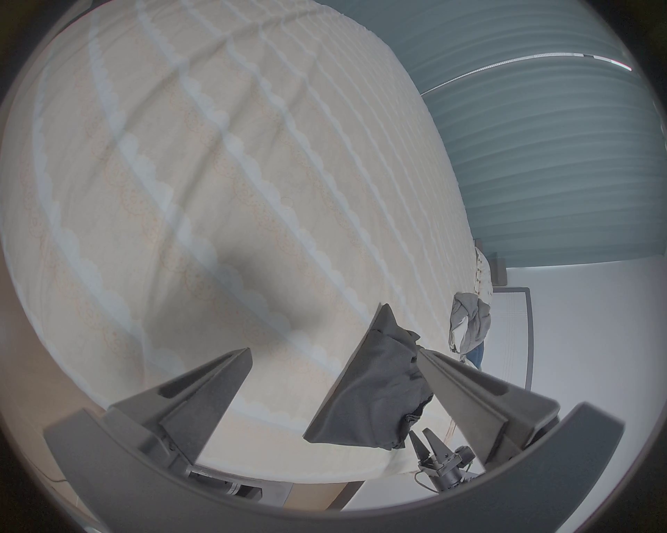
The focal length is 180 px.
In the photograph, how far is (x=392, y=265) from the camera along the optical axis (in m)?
0.281

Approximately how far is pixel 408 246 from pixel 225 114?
33.2cm

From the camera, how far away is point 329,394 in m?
0.183

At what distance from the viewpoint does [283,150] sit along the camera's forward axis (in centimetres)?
16.0

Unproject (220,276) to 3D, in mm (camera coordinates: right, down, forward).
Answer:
(-84, 7, 121)

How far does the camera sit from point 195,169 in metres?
0.107

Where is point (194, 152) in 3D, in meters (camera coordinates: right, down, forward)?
(-0.108, -0.090, 0.105)

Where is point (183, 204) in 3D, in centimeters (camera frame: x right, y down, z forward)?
(-10.7, -4.5, 10.3)

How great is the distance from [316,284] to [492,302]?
172.4cm

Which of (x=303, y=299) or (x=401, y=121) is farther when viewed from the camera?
(x=401, y=121)

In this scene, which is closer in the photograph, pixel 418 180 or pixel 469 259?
pixel 418 180

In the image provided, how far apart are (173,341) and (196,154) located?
14.0 cm

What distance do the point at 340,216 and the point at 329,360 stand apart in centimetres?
16.5

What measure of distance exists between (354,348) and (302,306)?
0.317 ft

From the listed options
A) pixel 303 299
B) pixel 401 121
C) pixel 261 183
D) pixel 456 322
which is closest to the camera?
pixel 261 183

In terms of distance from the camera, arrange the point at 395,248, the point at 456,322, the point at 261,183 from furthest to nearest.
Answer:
the point at 456,322 > the point at 395,248 > the point at 261,183

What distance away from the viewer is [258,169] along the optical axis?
0.143m

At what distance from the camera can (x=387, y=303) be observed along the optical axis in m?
0.268

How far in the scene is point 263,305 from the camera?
0.471ft

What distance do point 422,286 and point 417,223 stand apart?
13.8 centimetres

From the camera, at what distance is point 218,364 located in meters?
0.065

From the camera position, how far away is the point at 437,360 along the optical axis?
7.3 centimetres
